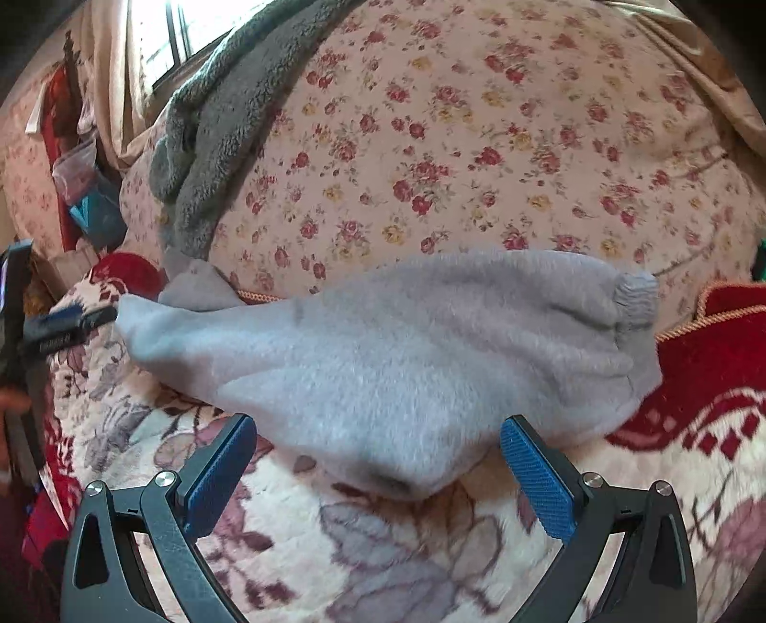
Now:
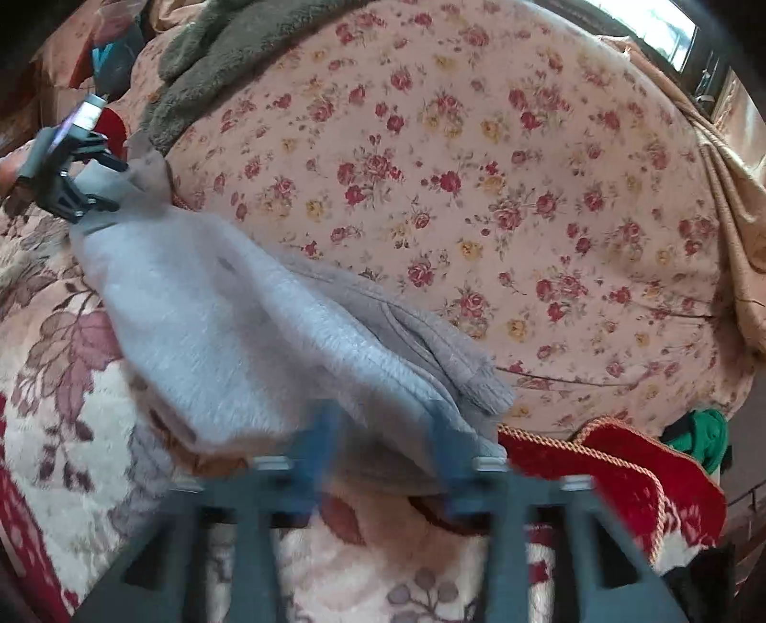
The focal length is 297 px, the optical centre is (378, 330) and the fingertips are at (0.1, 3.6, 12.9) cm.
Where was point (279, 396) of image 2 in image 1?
[472, 398]
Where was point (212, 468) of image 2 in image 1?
[436, 505]
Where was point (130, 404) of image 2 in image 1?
[305, 490]
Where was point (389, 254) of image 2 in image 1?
[481, 239]
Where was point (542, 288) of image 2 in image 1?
[607, 205]
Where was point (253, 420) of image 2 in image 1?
[461, 436]
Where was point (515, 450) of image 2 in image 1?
[663, 353]
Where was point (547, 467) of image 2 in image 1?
[693, 350]
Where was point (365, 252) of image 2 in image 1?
[460, 248]
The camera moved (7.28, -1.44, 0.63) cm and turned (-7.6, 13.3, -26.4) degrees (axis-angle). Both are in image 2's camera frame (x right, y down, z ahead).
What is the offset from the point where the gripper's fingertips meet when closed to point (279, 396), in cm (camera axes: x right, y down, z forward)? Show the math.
In image 1: (472, 398)
Lens distortion: too large to triangulate
Depth by eye ≈ 20.8 cm
Right of the camera ≈ -7.4 cm
Down from the camera ≈ 4.9 cm
From the fingertips = (right, down, depth) - fingertips = (-7.4, 4.9, 20.8) - (0.1, 3.6, 12.9) = (-7.5, 1.3, 7.9) cm
If I closed now, would that point be between the fingertips? no
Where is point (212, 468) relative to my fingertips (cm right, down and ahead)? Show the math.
In image 1: (436, 505)
Lens distortion: too large to triangulate
Depth by eye ≈ 18.6 cm
Right of the camera ≈ -12.9 cm
Down from the camera ≈ 10.7 cm
From the fingertips = (right, down, depth) - fingertips = (-12.9, 10.7, 18.6) - (0.1, 3.6, 12.9) = (-13.0, 7.1, 5.7) cm
If I closed now, would that point be between the fingertips? no
